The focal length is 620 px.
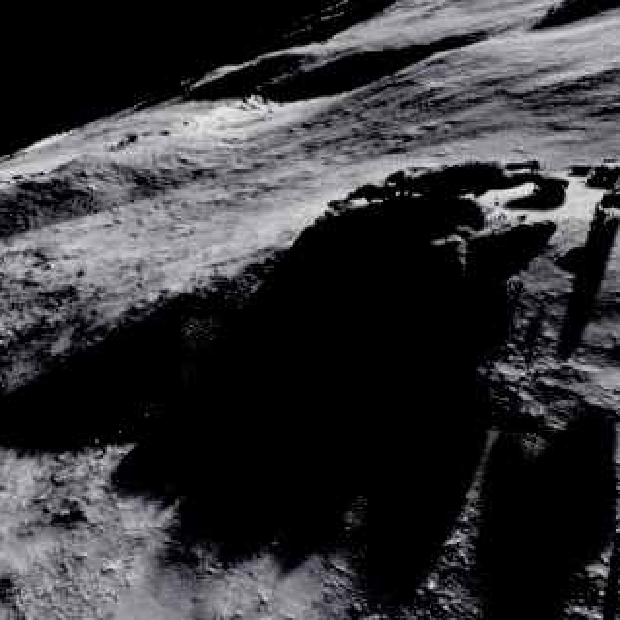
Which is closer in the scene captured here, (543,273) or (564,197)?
(543,273)

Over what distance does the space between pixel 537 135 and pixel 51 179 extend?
95.6 feet

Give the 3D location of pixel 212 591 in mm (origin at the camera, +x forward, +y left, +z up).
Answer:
(7093, 959, -2869)

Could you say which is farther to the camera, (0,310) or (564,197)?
(0,310)

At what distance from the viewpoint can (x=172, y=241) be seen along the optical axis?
2160 centimetres

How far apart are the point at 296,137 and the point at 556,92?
15.9 metres

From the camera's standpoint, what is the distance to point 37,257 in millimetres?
27981

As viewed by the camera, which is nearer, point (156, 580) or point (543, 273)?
point (156, 580)

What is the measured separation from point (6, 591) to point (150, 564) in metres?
1.87

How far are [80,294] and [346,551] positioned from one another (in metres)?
15.3

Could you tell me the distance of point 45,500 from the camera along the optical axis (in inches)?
382

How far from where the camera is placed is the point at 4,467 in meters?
11.2

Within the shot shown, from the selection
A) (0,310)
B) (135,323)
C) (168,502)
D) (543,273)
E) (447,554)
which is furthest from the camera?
(0,310)

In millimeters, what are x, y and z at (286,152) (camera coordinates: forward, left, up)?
(29322, 1051, 7651)

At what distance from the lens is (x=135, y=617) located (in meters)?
7.25

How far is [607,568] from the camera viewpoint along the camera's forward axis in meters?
5.43

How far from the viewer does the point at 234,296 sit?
1228cm

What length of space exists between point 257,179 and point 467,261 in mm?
18036

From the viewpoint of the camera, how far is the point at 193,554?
7675 mm

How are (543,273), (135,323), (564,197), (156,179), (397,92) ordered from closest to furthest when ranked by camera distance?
1. (543,273)
2. (564,197)
3. (135,323)
4. (397,92)
5. (156,179)

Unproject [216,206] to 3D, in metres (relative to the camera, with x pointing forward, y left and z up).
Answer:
(24.34, 3.52, 4.13)

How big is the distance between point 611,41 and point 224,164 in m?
19.6

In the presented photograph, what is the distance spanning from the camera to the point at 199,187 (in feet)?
97.3
